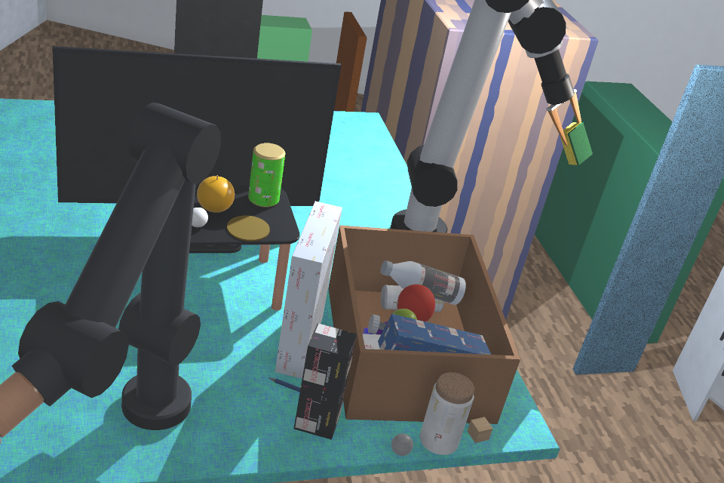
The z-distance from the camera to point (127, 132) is 1.87 m.
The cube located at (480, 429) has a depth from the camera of 1.64 m.
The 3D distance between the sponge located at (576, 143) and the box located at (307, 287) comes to 0.83 m.
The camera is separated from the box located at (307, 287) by 1.60 m.
